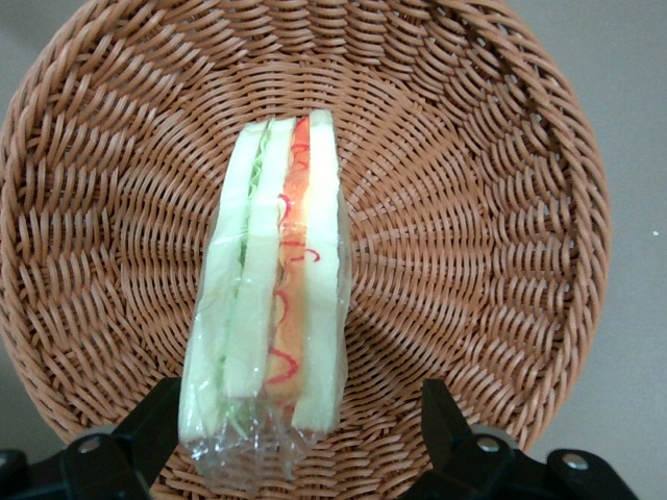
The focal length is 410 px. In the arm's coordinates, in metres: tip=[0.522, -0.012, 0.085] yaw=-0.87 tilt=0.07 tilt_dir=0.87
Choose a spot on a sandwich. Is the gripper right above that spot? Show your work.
Sandwich: at (272, 302)
Spot straight below the gripper: (306, 384)
Offset right in the picture ≈ -0.009 m
Offset up in the picture ≈ 0.039 m
Picture right, in the arm's axes = (cos(yaw), sin(yaw)) = (cos(-0.87), sin(-0.87)) = (0.645, -0.764)
Picture up, in the arm's axes = (-sin(yaw), cos(yaw)) = (0.764, 0.645)
Move = offset right × picture right + offset up × picture up = -0.009 × (0.645, -0.764) + 0.039 × (0.764, 0.645) = (0.024, 0.032) m
Target = tip + move = (0.522, -0.012) + (0.024, 0.032) = (0.546, 0.020) m
Length of the move = √(0.024² + 0.032²) = 0.040 m
Lined up (within 0.02 m)? 0.040 ≥ 0.02, so no
